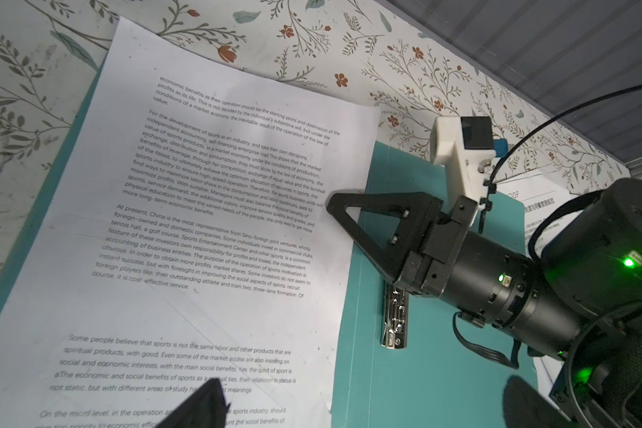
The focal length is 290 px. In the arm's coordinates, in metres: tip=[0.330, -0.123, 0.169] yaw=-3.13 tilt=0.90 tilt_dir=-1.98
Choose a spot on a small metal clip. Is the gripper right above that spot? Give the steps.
Small metal clip: pixel (394, 319)
Going straight down, the gripper lands at: (269, 362)
Offset right in the image ≈ 0.111 m
Offset up in the image ≈ 0.032 m
Image right, in the arm's axes = (cos(yaw), sin(yaw)) = (cos(-3.13), sin(-3.13)) = (-1.000, -0.012)
Image up, in the arm's axes = (-sin(yaw), cos(yaw)) = (0.012, -1.000)
Move = offset right × image right + offset up × image up = 0.111 × (-1.000, -0.012) + 0.032 × (0.012, -1.000) = (-0.111, -0.033) m
New position = tip + move = (0.330, -0.123) + (-0.111, -0.033) = (0.219, -0.156) m
Length of the move = √((-0.111)² + (-0.033)²) = 0.116 m
Lined up (within 0.02 m)? 0.116 ≥ 0.02, so no
